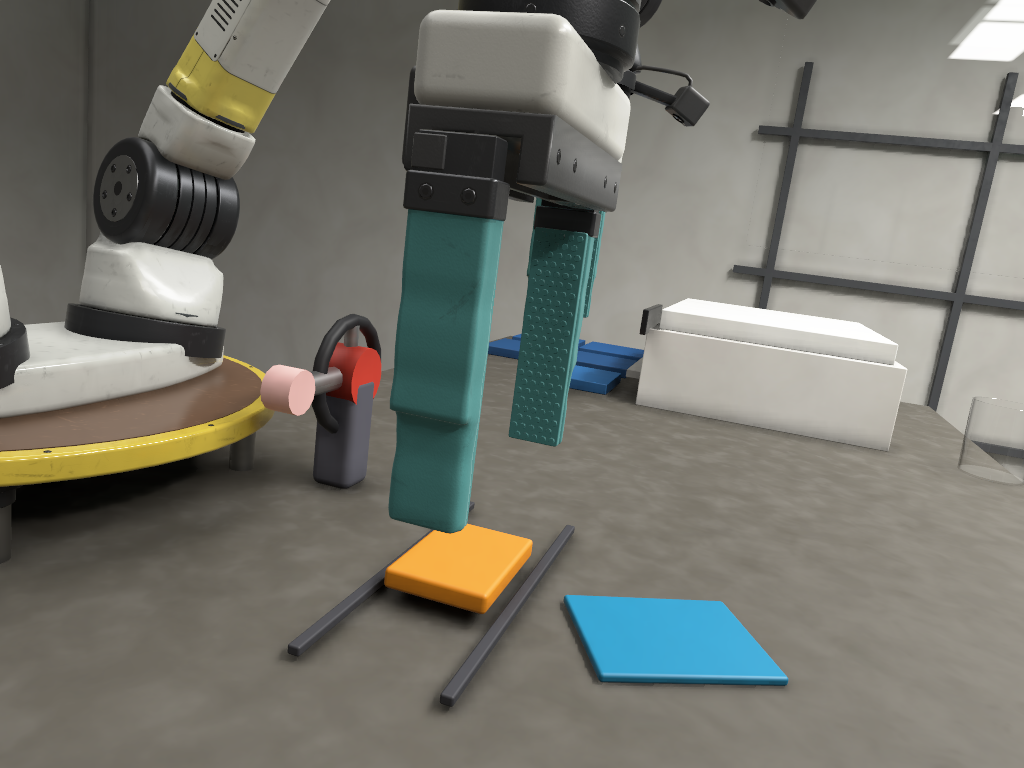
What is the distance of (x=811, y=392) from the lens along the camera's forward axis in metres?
1.420

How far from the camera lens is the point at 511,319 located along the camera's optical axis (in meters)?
3.856

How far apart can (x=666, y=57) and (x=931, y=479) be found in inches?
108.70

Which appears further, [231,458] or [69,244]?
[69,244]

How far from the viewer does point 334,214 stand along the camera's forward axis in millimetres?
4086

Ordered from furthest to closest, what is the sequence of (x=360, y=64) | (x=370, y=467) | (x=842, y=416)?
(x=360, y=64) → (x=842, y=416) → (x=370, y=467)

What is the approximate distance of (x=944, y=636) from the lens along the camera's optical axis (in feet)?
2.227

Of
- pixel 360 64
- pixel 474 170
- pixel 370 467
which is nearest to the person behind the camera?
pixel 474 170

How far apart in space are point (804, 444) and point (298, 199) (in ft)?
11.356

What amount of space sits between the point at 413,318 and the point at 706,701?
43.3 centimetres

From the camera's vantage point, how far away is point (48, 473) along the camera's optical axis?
0.582 m

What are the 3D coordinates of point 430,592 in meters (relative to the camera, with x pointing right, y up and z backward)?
(-0.065, -0.167, -0.595)

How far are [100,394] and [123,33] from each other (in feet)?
14.979

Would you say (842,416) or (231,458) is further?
(842,416)

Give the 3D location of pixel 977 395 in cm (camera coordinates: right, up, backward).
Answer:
(203.2, -5.0, -324.2)

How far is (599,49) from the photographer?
0.242m

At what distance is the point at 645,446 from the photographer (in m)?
1.211

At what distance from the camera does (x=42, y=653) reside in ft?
1.609

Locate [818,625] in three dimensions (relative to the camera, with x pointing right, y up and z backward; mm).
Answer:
(276, -218, -669)

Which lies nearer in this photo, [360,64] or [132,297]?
[132,297]

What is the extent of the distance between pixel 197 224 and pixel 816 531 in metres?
0.820

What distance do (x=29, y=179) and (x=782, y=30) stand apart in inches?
160.33

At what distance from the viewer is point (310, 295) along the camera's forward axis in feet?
13.807
